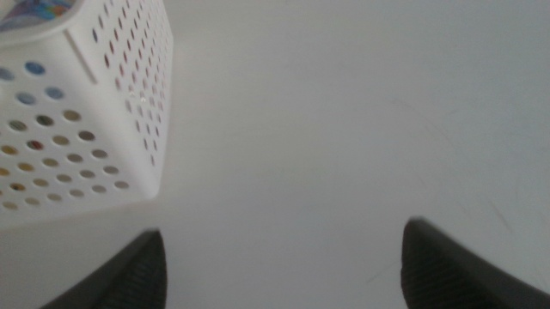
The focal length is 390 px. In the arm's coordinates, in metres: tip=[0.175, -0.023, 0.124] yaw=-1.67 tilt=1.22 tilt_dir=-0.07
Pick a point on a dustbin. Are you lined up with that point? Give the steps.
Dustbin: at (95, 112)
Going straight down, the gripper lands: below the image
Offset right in the image ≈ -0.103 m
Offset up in the image ≈ 0.109 m
Image right, in the arm's axes = (cos(yaw), sin(yaw)) = (cos(-1.67), sin(-1.67)) = (-0.099, -0.995)
Image up, in the arm's axes = (-sin(yaw), cos(yaw)) = (0.995, -0.099)
Move = offset right × image right + offset up × image up = -0.103 × (-0.099, -0.995) + 0.109 × (0.995, -0.099) = (0.119, 0.092) m
Goal = tip + move = (0.175, -0.023) + (0.119, 0.092) = (0.294, 0.069) m
Distance to move = √(0.119² + 0.092²) = 0.150 m
Lined up (within 0.02 m)? 0.150 ≥ 0.02, so no
